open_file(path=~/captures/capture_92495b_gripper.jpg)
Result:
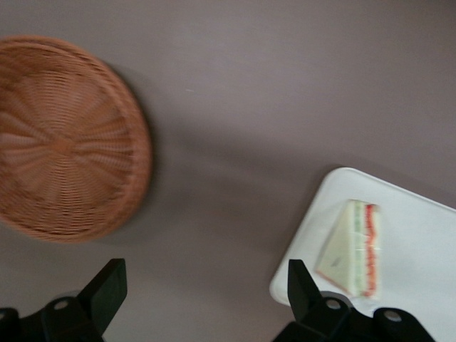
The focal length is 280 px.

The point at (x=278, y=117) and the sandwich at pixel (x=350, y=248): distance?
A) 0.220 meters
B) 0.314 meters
A)
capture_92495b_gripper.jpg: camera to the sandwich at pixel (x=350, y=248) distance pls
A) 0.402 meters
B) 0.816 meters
A)
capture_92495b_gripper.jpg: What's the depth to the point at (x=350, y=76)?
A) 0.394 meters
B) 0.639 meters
A)
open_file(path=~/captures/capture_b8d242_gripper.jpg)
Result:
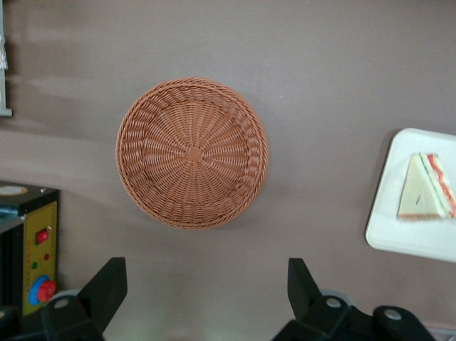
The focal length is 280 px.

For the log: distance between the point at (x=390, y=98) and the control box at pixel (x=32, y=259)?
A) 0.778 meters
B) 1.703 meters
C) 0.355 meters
A)
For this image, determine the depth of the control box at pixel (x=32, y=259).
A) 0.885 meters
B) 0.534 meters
B)
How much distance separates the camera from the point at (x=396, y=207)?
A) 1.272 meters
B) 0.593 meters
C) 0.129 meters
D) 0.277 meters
B)
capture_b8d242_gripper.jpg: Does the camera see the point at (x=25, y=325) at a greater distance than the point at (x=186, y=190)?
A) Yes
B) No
B)
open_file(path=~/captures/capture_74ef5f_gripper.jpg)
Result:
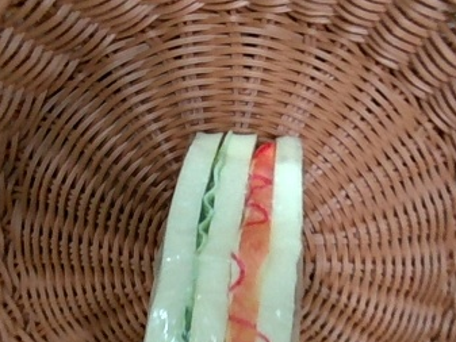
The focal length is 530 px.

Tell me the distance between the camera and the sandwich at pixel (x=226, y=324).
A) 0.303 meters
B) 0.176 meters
B)
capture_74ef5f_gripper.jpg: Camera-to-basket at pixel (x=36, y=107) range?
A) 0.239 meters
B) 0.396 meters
A)
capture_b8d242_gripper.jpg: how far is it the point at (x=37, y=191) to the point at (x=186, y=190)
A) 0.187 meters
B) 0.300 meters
B)
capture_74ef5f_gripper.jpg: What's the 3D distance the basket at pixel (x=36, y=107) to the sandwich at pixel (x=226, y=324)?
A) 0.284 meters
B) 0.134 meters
B)
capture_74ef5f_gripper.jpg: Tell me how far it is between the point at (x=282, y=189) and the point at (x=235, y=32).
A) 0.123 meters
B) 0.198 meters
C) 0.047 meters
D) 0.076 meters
D)
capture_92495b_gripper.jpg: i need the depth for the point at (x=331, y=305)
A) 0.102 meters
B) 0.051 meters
A)
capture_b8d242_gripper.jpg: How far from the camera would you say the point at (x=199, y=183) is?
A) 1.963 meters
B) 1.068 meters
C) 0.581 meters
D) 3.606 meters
C)
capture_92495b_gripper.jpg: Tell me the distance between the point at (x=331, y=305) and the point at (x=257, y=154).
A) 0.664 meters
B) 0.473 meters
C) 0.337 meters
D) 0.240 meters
C)
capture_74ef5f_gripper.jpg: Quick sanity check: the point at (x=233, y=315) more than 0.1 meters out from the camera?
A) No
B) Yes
B)
